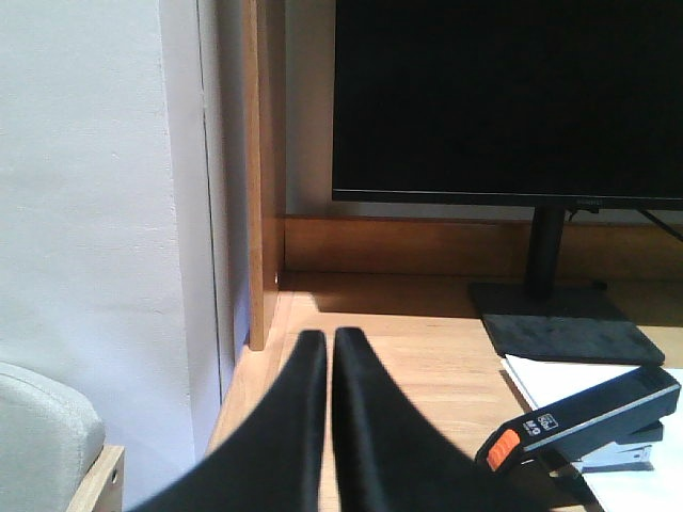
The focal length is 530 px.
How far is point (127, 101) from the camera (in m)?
0.466
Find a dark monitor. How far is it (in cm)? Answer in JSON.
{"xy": [544, 106], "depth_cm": 52.6}
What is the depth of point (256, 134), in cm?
48.5
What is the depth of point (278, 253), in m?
0.658
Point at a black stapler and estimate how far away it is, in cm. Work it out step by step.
Position in the image: (601, 429)
Opposite edges: (567, 397), (597, 471)
Size in pixels = √((597 - 567)² + (471 - 397)²) = 80 px
True size ≈ 6.0 cm
Depth = focal length × true size / size in pixels = 530 × 6.0 / 80 = 39.8 cm
